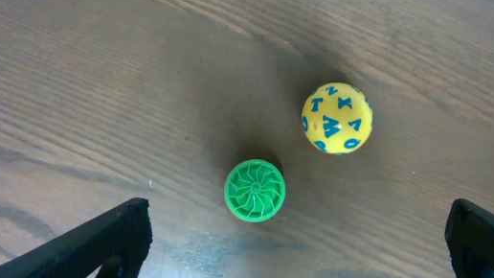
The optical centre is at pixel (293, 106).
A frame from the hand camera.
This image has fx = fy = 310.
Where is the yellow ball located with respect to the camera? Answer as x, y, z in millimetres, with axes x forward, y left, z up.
[258, -35, -4]

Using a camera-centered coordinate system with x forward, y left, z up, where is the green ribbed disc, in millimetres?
[263, 34, -69]

